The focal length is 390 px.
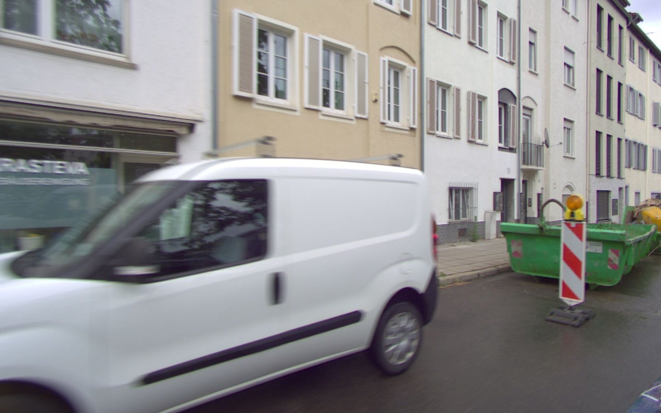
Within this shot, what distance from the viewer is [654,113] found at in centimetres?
2861

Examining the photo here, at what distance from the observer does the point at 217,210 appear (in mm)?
2537

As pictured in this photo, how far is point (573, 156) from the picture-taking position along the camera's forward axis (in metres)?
18.7

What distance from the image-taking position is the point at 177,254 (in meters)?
3.81

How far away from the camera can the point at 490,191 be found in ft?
47.0

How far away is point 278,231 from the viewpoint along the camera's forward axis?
107 inches

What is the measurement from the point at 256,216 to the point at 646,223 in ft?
40.7

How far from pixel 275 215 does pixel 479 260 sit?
790 centimetres

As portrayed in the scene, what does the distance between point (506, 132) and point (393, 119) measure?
652 cm

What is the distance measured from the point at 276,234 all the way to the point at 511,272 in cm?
770

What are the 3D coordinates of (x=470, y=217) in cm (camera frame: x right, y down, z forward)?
(497, 37, 1380)

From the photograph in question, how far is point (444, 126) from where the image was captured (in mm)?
13009

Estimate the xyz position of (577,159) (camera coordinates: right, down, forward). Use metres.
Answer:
(12.27, -2.25, 19.15)

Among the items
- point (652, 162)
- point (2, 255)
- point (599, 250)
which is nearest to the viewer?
point (2, 255)

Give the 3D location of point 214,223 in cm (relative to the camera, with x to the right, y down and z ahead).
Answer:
(-72, 10, 244)

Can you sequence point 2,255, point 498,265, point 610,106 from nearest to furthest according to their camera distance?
point 2,255
point 498,265
point 610,106

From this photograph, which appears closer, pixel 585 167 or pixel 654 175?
pixel 585 167

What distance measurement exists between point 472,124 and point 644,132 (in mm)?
21794

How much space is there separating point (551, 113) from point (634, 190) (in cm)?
1372

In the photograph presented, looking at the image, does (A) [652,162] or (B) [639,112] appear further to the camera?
(A) [652,162]

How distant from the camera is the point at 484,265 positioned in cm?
868

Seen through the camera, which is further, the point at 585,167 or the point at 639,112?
the point at 639,112

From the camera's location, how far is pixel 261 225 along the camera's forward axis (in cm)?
264
